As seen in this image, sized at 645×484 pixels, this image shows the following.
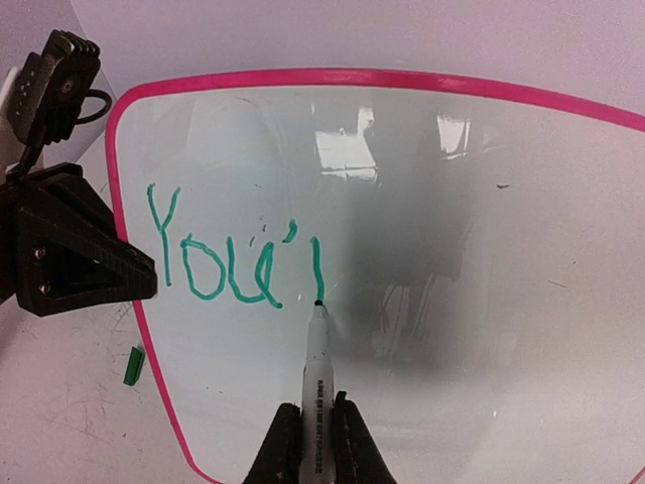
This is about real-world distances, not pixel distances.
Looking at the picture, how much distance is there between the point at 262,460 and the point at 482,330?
4.17 inches

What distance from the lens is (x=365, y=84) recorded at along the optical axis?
10.8cm

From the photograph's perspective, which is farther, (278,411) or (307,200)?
(307,200)

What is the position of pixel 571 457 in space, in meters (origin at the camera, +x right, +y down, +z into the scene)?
(0.161, 0.134, 0.147)

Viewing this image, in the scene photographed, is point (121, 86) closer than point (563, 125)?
No

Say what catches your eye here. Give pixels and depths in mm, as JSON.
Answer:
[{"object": "marker", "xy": [316, 368], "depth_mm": 106}]

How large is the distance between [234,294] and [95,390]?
0.30m

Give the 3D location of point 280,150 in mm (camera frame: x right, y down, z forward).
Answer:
(-13, -34, 123)

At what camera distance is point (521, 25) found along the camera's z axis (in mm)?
344

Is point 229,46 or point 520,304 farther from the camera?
point 229,46

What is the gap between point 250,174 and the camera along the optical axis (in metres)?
0.13

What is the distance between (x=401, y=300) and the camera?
0.13 meters

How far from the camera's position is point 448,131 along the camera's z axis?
10.8cm

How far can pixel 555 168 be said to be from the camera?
0.336ft

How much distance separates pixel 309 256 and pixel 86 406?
0.35m

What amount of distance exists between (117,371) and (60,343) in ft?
0.36

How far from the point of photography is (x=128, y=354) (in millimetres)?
333

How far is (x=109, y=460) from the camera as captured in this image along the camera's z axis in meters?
0.26
